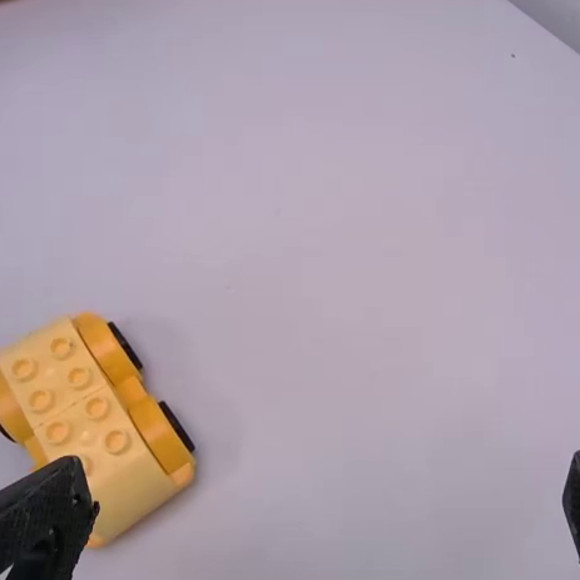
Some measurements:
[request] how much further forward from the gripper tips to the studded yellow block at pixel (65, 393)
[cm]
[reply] 8.7 cm.
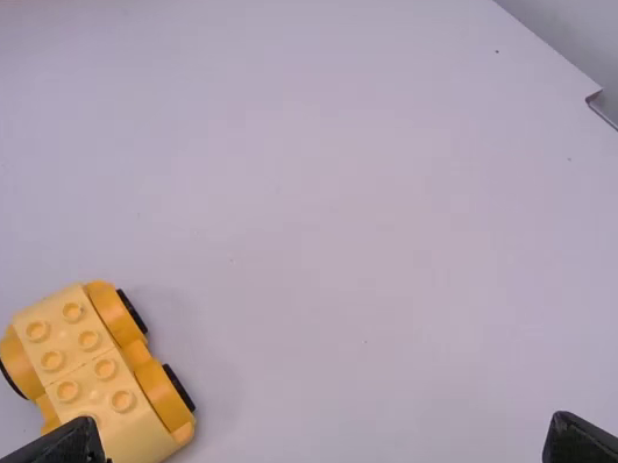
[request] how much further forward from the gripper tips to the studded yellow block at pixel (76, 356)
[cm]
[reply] 8.6 cm.
